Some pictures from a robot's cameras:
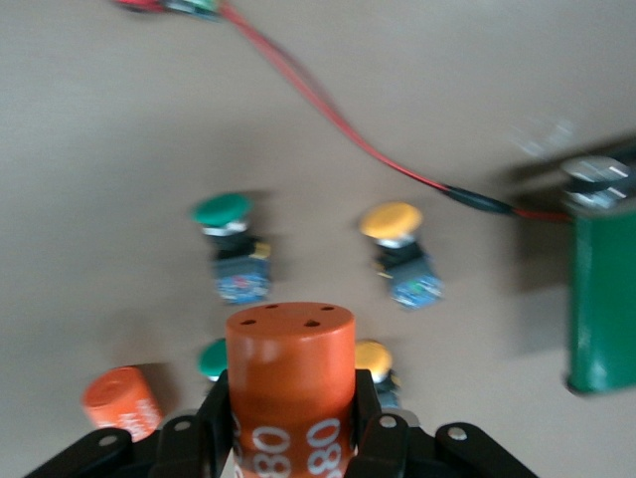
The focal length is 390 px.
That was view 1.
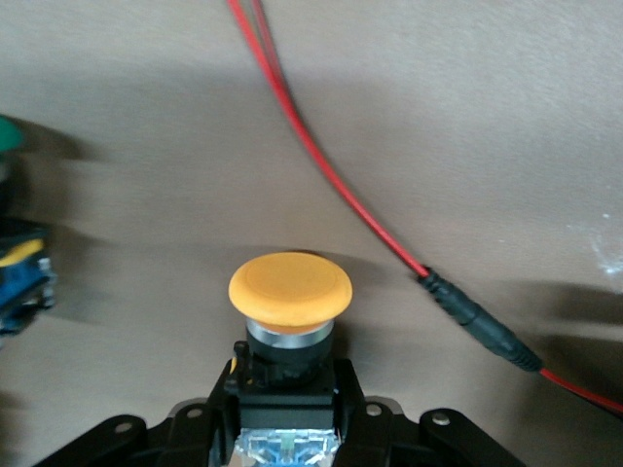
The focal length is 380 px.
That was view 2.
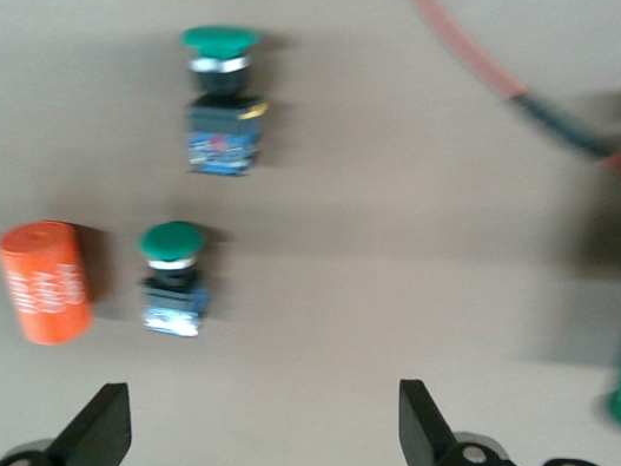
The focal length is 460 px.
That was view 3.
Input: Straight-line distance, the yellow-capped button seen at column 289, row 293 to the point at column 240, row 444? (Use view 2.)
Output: 5.7 cm
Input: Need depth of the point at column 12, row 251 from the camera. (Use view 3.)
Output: 29.5 cm
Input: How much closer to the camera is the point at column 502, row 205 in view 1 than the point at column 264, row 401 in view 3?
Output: 9.9 cm
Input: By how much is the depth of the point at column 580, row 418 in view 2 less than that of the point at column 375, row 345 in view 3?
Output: 18.2 cm
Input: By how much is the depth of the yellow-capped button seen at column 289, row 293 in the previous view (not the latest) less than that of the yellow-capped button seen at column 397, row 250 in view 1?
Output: 15.9 cm
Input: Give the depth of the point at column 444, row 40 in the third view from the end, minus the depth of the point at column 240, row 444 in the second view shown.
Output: 11.5 cm
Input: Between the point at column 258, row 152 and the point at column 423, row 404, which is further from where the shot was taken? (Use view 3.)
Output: The point at column 258, row 152
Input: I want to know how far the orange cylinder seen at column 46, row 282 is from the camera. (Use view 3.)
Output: 30.7 cm
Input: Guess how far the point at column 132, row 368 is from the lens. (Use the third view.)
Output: 39.1 cm
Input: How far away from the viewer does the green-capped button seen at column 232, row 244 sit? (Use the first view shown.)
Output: 27.1 cm
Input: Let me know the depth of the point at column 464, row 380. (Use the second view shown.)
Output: 15.6 cm
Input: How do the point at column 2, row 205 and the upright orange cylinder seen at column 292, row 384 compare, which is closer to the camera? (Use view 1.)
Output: The upright orange cylinder seen at column 292, row 384
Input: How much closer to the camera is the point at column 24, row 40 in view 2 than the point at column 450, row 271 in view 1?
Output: 19.9 cm
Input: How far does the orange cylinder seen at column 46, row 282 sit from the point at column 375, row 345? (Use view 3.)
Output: 23.6 cm
